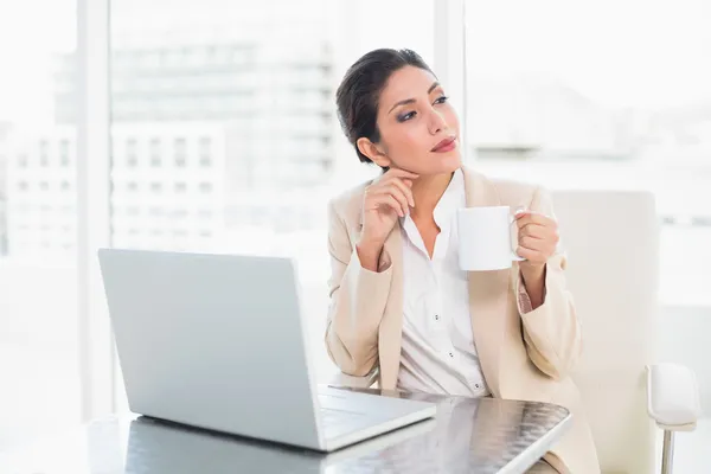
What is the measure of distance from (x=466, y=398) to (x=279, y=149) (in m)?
1.89

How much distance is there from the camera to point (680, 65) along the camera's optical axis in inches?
95.7

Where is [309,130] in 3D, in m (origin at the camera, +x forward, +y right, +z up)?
(2.95, -0.15, 0.36)

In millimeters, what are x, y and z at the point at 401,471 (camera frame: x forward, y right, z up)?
(936, 49, -251)

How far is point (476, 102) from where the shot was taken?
2.60m

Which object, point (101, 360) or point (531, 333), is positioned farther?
point (101, 360)

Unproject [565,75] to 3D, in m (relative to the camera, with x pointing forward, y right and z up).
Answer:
(2.51, 0.60, 0.46)

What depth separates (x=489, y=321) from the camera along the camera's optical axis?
1604 millimetres

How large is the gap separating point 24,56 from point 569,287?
250 centimetres

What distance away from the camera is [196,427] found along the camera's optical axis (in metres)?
1.14

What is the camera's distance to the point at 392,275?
169 cm

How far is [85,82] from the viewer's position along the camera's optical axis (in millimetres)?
3098

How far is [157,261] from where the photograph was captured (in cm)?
106

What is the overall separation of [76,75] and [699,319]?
227 centimetres

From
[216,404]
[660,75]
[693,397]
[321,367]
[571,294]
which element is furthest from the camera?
[321,367]

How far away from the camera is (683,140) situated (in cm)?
246

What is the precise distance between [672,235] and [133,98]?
77.2 inches

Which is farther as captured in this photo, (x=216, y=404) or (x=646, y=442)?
(x=646, y=442)

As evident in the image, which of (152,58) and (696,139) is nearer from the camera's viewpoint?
(696,139)

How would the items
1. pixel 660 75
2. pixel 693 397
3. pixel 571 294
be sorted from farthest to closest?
pixel 660 75 → pixel 571 294 → pixel 693 397

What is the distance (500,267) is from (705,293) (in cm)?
157

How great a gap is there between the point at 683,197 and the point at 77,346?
2.15m

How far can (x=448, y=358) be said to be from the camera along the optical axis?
65.2 inches
